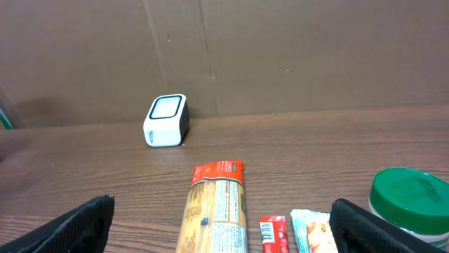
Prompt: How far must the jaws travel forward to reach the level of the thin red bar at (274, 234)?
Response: Close to 12.4cm.

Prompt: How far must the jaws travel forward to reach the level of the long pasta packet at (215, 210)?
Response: Close to 14.9cm.

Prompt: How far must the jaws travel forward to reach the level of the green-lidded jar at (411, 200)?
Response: Close to 8.8cm.

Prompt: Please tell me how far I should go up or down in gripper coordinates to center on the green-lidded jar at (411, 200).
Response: Shift 7.7cm down.

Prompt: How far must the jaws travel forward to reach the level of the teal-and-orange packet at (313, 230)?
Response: Close to 9.4cm.

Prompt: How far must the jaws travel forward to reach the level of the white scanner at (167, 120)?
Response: Close to 40.4cm.

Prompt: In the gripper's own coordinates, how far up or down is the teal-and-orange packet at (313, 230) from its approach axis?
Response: It's 12.2cm down.

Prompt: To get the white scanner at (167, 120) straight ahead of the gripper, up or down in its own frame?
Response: The gripper should go down.

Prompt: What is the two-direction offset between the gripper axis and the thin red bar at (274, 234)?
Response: It's 6.3cm to the right and 16.3cm down.

